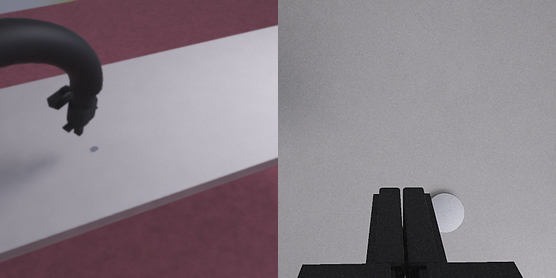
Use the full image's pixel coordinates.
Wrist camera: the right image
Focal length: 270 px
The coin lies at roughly 6 in from the camera.
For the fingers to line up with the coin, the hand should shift 1 in to the right.
